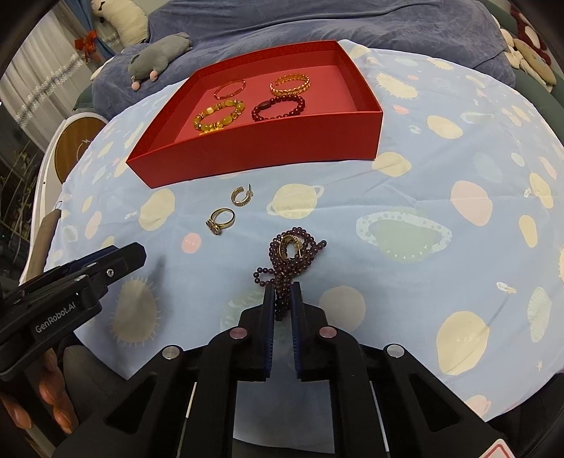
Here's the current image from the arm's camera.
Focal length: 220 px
Q1. Could you tell me how far apart the point at column 449, row 110 and the point at column 374, row 346 really are, in inches? Reply in plain English.
A1. The point at column 374, row 346 lies at a distance from the point at column 449, row 110 of about 11.1 inches.

Q2. what is distance between the point at column 360, row 316 and the point at column 248, row 420
[inches] Reply in plain English.
A2. The Euclidean distance from the point at column 360, row 316 to the point at column 248, row 420 measures 3.9 inches.

Q3. Judge whether the point at column 374, row 346 lies more than 2.4 inches away from the camera.
A3. yep

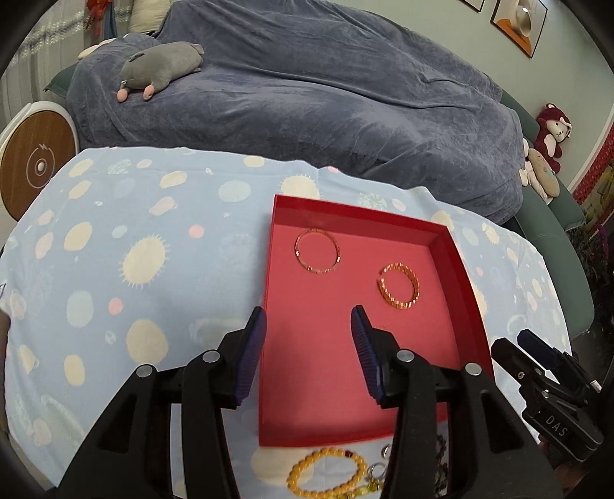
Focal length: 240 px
Q4. Could you tell me how far apart the point at column 242, row 335 and the point at column 375, row 252 really are, in inches? Reply in plain English.
A4. The point at column 375, row 252 lies at a distance from the point at column 242, row 335 of about 9.3 inches.

Q5. what is distance between the point at column 255, row 417 and the point at column 392, row 413
[inches] Reply in plain English.
A5. The Euclidean distance from the point at column 255, row 417 to the point at column 392, row 413 measures 5.1 inches.

Q6. Judge whether the point at column 242, row 335 lies more than 2.4 inches away from the camera.
A6. yep

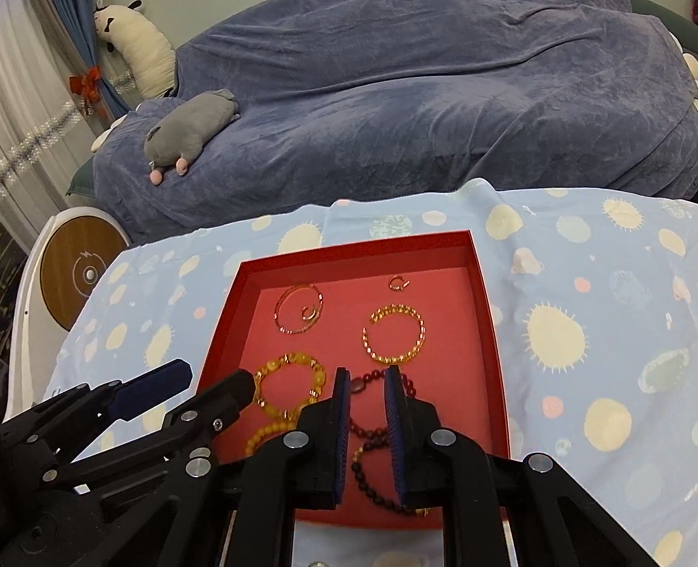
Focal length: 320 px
Q7. Could you tell me how far apart the point at column 567, row 245 and the point at column 339, row 196 really are, in inches? Reply in plain English.
A7. The point at column 339, row 196 lies at a distance from the point at column 567, row 245 of about 26.2 inches.

Q8. what is distance between the point at column 289, row 171 and the point at column 450, row 71
[inches] Reply in plain English.
A8. The Euclidean distance from the point at column 289, row 171 to the point at column 450, row 71 measures 25.6 inches.

Q9. Judge whether the point at column 216, row 141 lies more than 79 inches away from the camera.
A9. nope

